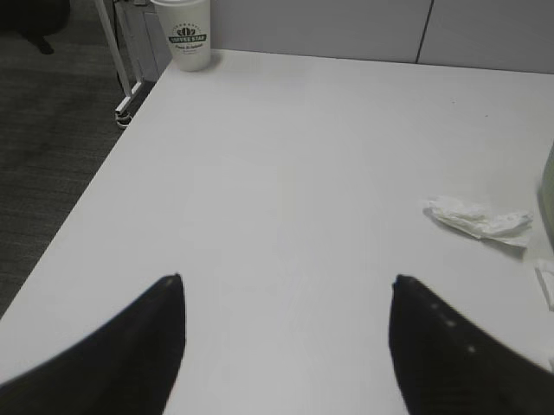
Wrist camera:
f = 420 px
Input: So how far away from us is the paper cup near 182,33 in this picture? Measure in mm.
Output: 603 millimeters
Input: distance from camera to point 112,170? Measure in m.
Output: 0.502 meters
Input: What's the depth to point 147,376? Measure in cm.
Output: 9.2 centimeters
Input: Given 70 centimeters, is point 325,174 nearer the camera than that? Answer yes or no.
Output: yes
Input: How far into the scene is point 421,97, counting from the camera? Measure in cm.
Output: 62.2 centimeters
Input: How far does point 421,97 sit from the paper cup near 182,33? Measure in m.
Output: 0.356 meters
